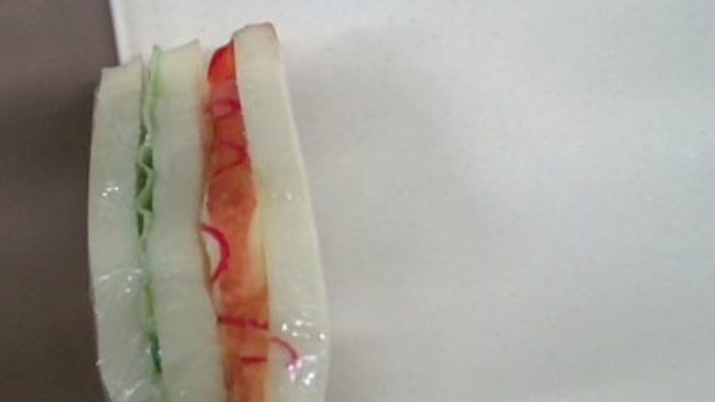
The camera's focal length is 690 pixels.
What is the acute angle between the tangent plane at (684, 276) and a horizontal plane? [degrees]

0

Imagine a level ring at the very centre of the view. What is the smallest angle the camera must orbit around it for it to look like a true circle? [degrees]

17

